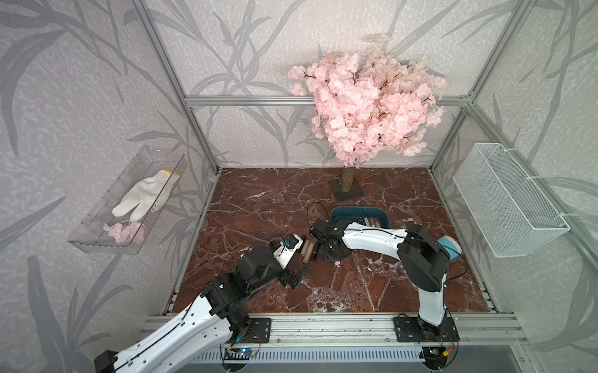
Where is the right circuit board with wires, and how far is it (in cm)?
(435, 357), 72.1 cm
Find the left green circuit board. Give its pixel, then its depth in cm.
(244, 353), 71.0 cm
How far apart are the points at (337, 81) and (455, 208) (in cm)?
89.4
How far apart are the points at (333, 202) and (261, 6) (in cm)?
78.7
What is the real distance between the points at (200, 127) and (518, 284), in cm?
137.7
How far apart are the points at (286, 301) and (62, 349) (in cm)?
55.3
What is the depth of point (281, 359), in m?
0.70
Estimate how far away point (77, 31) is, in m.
0.55
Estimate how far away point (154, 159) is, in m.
0.80
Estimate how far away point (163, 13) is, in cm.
74.2
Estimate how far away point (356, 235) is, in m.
0.62
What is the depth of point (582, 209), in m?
0.58
